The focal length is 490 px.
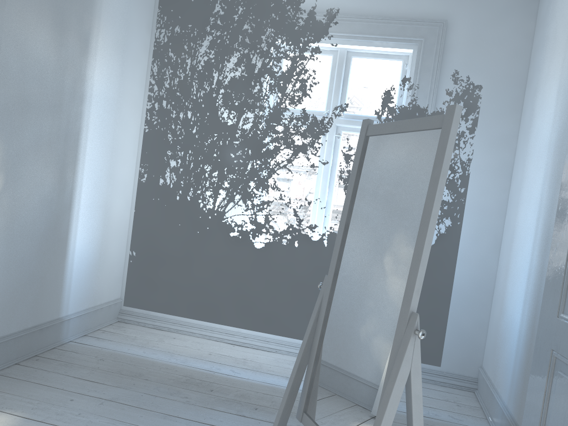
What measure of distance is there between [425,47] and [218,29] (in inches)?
56.9

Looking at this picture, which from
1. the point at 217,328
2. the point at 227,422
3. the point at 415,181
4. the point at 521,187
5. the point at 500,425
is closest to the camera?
the point at 415,181

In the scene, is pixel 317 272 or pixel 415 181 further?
pixel 317 272

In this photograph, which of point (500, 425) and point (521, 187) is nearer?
point (500, 425)

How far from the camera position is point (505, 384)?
283 cm

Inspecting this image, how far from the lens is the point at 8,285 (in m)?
2.77

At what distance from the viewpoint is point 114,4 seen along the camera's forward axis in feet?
11.1

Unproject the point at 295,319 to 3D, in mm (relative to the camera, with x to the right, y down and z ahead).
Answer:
(77, 631, 3175)

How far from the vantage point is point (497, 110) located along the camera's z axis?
3386 mm

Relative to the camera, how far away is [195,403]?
2.66m

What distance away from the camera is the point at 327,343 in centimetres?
176

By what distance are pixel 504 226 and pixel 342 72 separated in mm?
1600

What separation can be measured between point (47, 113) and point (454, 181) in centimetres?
244

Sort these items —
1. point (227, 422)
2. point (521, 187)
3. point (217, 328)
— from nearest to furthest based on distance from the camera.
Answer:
point (227, 422), point (521, 187), point (217, 328)

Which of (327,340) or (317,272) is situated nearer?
(327,340)

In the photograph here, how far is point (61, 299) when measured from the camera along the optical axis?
10.7ft

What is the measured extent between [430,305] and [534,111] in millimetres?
1366

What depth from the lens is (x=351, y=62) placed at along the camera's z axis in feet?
12.1

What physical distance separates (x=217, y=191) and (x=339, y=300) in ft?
5.64

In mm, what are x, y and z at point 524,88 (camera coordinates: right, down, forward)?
(1636, -909, 3346)

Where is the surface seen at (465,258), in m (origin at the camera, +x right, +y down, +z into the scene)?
(1.27, 0.26, 3.45)

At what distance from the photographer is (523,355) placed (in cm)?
257

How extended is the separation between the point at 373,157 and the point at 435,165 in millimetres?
351
